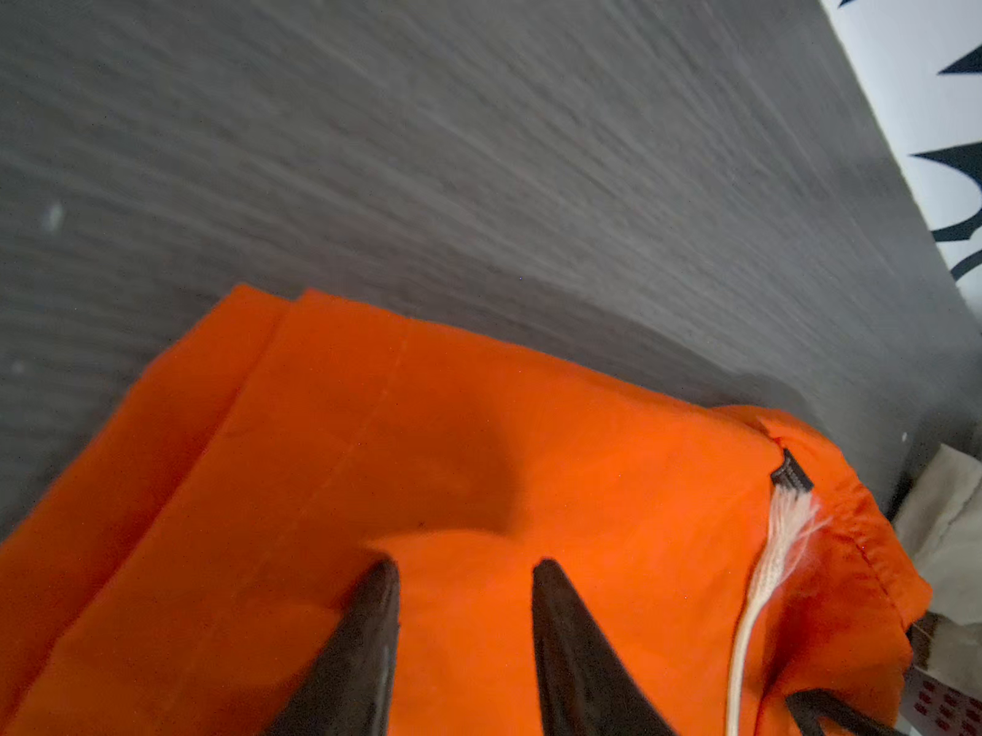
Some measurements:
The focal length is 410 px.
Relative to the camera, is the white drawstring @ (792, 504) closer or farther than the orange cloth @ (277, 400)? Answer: Farther.
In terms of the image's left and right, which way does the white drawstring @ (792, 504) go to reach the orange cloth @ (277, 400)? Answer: Left.
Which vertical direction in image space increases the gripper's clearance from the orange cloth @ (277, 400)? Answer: Down.
